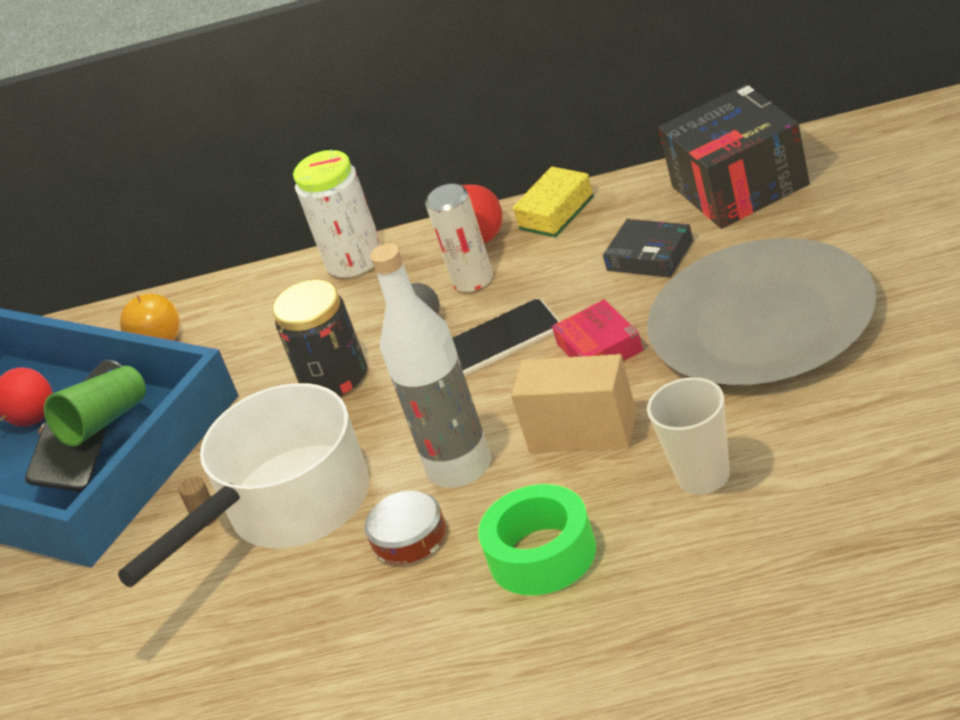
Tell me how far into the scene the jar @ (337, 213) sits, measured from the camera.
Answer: 2.54 m
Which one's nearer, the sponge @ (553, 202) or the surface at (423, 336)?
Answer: The surface at (423, 336)
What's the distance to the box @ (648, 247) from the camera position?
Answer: 2.45 m
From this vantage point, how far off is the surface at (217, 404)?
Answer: 2.44 m
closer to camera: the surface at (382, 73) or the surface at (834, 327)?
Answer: The surface at (834, 327)
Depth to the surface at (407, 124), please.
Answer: 2.88 m
